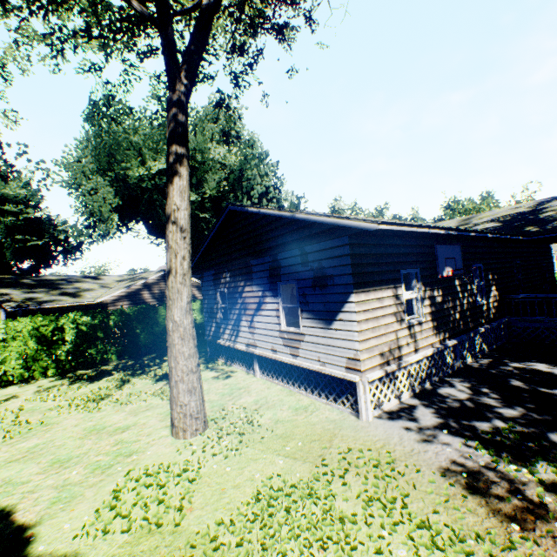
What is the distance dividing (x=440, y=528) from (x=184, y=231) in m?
7.22

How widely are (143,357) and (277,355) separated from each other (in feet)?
35.1

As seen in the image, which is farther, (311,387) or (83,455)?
(311,387)

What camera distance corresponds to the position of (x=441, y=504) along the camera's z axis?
4109 mm

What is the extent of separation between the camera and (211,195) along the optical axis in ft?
84.1

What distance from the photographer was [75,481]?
5.43 metres

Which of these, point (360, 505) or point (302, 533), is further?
point (360, 505)

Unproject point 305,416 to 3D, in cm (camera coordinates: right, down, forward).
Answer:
(71, 358, 722)

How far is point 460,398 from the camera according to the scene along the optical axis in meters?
7.43

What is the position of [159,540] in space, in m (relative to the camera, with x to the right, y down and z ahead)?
(-1.69, 3.71, 3.95)

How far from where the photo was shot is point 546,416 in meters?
6.17

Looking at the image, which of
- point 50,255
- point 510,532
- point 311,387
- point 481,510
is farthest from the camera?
point 50,255

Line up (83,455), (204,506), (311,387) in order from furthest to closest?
(311,387) > (83,455) > (204,506)

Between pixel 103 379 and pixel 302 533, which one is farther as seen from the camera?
pixel 103 379

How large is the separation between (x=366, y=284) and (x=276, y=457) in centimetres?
437

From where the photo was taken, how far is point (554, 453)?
495 cm

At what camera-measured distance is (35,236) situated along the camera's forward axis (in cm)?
3547

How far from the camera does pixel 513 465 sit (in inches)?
186

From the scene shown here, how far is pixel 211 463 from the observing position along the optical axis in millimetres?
5609

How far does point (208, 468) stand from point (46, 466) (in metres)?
3.75

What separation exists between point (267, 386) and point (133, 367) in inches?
313

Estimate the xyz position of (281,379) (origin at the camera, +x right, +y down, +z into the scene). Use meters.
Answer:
(0.11, 3.71, 10.20)

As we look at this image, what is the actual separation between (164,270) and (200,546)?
880 inches
